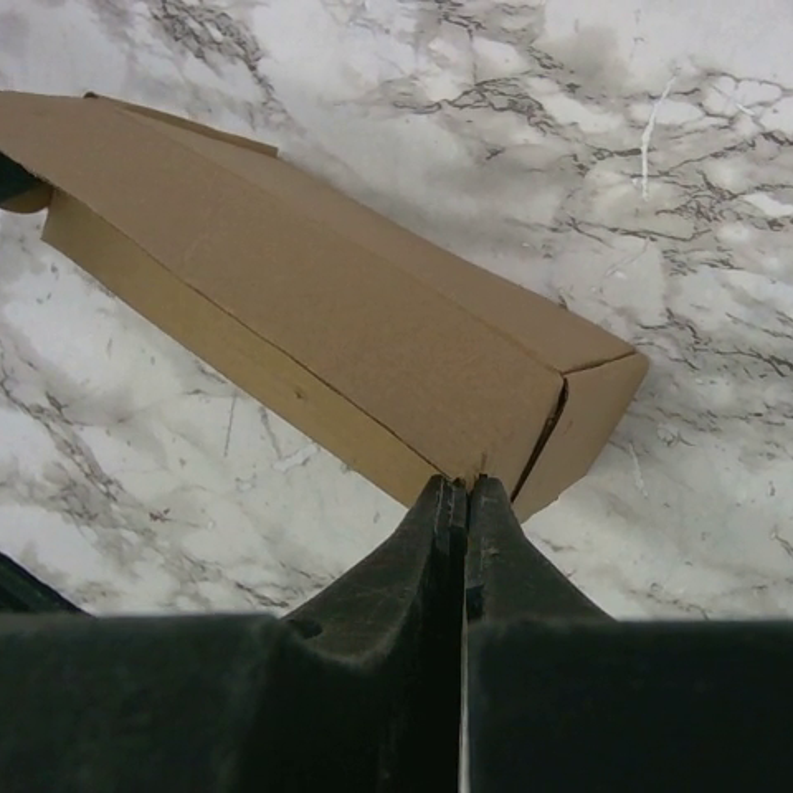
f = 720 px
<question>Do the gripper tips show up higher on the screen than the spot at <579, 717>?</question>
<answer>Yes.</answer>
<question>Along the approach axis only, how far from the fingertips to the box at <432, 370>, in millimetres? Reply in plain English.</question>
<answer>Moving straight along its axis, the tool tip reaches the level of the box at <432, 370> after 33 millimetres.</answer>
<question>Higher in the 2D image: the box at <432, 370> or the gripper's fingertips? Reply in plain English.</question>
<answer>In the 2D image, the box at <432, 370> appears higher than the gripper's fingertips.</answer>
